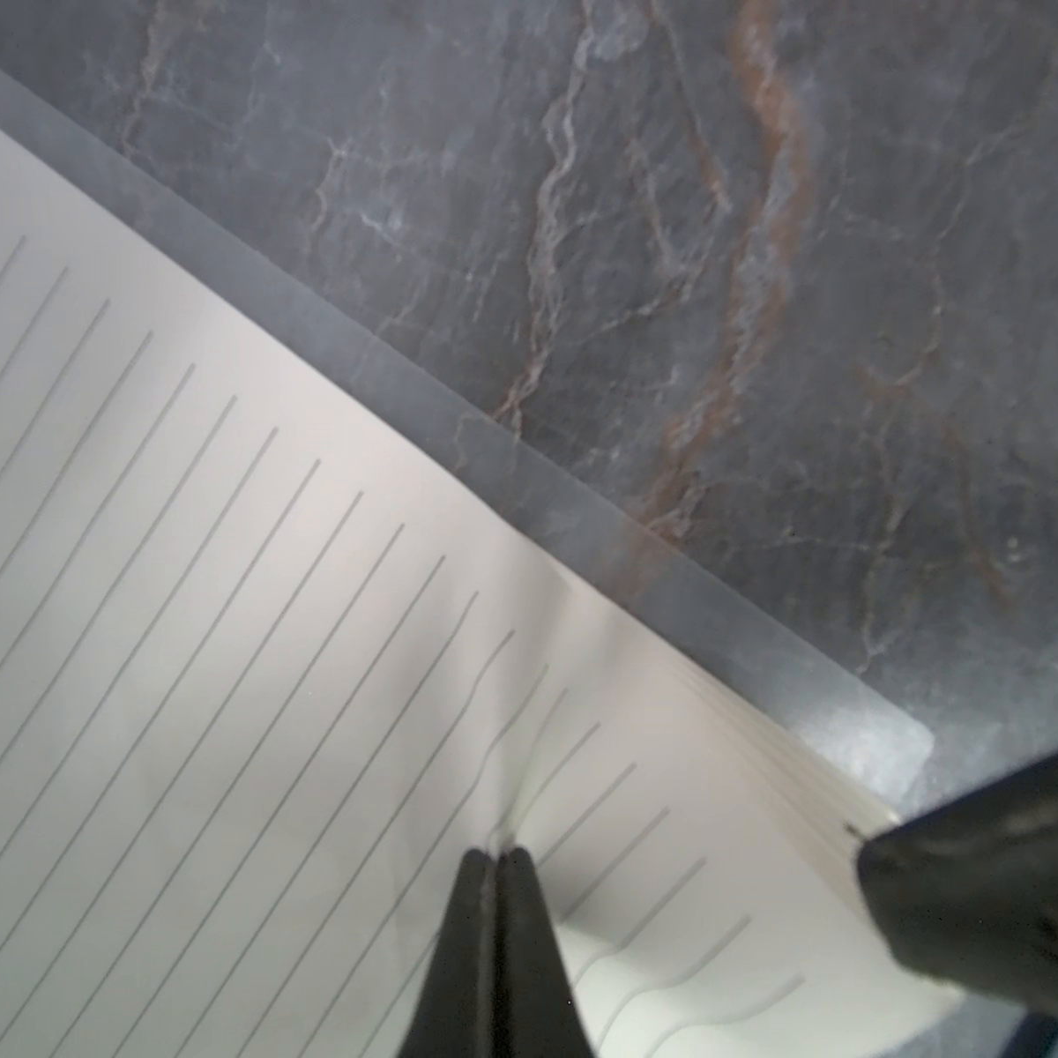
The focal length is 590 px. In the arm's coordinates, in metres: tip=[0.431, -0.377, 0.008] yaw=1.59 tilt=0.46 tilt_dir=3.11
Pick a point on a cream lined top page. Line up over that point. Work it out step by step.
Cream lined top page: at (118, 674)
Where the gripper would land: (497, 856)
Gap right in the picture ≈ -0.062 m
Gap up in the picture ≈ 0.029 m
Picture right, in the arm's axes = (cos(yaw), sin(yaw)) = (cos(1.59), sin(1.59)) = (-0.019, 1.000)
Picture up, in the arm's axes = (-sin(yaw), cos(yaw)) = (-1.000, -0.019)
Move = gap right × picture right + gap up × picture up = -0.062 × (-0.019, 1.000) + 0.029 × (-1.000, -0.019) = (-0.028, -0.063) m
Goal = tip + move = (0.431, -0.377) + (-0.028, -0.063) = (0.403, -0.440) m
Length of the move = √((-0.028)² + (-0.063)²) = 0.069 m
Already lined up (within 0.02 m)? 0.069 ≥ 0.02, so no
